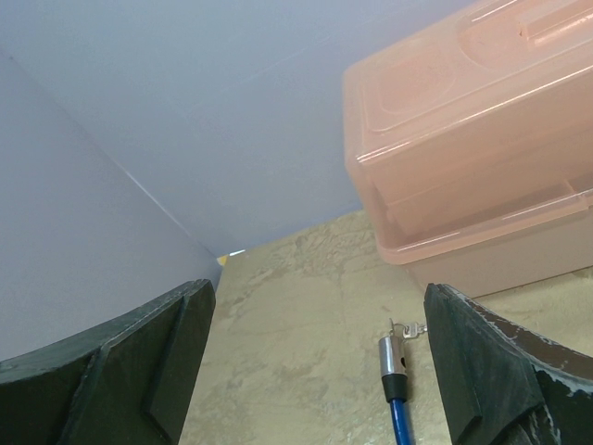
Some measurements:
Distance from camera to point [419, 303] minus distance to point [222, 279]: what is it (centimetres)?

about -23.4cm

